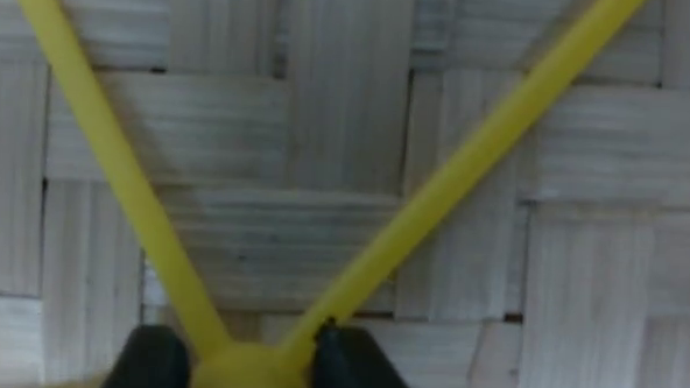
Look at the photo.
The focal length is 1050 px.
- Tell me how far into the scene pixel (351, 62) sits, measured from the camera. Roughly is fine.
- 12 centimetres
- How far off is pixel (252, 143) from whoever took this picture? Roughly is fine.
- 12 centimetres
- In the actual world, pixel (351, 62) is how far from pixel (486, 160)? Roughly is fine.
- 2 centimetres
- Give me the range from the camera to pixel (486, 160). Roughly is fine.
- 12 centimetres
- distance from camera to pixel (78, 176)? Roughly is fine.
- 12 centimetres
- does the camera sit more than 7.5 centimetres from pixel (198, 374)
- Yes
